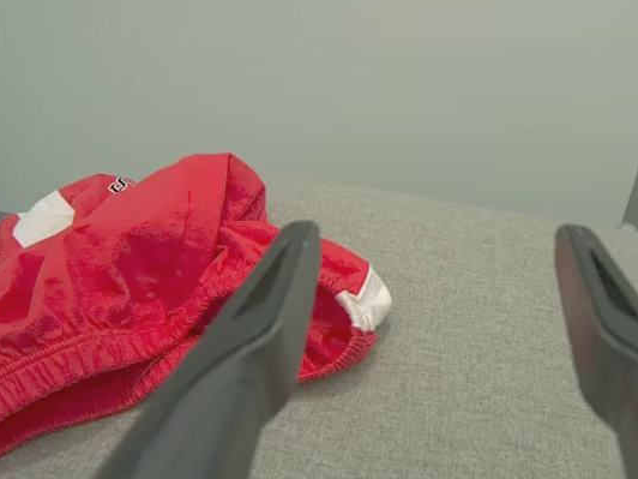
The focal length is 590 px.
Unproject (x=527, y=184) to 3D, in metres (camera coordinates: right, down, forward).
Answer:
(0.283, -0.076, 0.766)

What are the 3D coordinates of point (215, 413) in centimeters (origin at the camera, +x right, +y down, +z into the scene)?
(-1.2, 2.1, 7.5)

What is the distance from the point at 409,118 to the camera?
2.520 feet

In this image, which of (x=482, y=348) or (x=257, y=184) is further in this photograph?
(x=257, y=184)

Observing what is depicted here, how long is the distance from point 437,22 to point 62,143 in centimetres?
58.1

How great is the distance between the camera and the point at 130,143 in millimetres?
898

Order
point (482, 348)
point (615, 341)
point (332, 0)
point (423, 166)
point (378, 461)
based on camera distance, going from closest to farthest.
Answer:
1. point (615, 341)
2. point (378, 461)
3. point (482, 348)
4. point (332, 0)
5. point (423, 166)

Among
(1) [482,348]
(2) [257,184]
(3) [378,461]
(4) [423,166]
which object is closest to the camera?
(3) [378,461]

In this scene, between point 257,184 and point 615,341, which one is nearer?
point 615,341

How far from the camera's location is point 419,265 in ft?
1.271

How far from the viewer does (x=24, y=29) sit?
2.807 ft

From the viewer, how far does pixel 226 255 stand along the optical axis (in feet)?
1.013

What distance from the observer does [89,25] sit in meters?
0.827

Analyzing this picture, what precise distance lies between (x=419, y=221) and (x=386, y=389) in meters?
0.190

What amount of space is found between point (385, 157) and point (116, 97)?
0.388 meters

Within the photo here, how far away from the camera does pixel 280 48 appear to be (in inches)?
30.36

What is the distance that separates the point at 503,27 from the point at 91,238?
0.575 m

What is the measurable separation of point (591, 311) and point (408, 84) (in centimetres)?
70.6

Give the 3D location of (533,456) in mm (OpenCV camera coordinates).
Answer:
(96, 98, 256)

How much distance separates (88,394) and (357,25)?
1.918 ft

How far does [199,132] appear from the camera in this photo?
2.823 feet

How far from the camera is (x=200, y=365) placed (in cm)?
8.0

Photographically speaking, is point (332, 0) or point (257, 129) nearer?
point (332, 0)
